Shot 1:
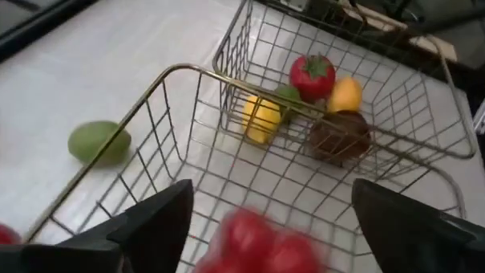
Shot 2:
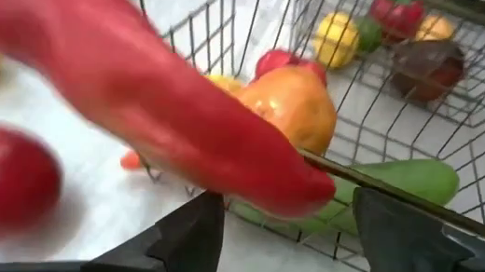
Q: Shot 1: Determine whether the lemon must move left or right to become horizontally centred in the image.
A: left
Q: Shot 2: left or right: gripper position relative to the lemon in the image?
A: left
